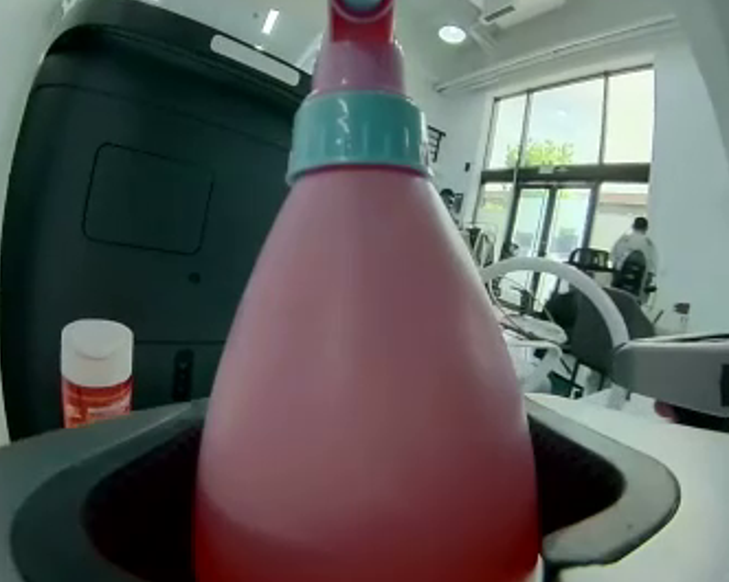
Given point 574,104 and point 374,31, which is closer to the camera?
point 374,31

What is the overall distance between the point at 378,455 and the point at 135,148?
18.62 inches

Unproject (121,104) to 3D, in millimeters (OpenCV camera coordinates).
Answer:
(-318, -235, 330)

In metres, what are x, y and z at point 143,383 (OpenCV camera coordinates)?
(-0.324, 0.144, 0.435)

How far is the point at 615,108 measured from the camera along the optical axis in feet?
12.498

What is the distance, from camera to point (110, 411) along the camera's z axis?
0.753 feet

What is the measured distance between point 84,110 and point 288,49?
6575mm

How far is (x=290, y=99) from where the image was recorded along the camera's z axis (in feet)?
1.455

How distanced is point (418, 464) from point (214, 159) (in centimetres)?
48.1

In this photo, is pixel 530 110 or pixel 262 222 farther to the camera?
pixel 530 110

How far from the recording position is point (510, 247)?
558.3cm

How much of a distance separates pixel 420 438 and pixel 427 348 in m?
0.020

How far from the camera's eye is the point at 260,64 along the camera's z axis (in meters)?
0.374

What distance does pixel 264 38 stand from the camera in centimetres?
481.8

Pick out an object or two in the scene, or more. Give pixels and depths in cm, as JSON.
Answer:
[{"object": "spray bottle", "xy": [359, 462], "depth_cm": 6.7}]

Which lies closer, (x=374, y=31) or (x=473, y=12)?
(x=374, y=31)

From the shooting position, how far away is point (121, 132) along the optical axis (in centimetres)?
34.0

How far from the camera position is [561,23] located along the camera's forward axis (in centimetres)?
368.0
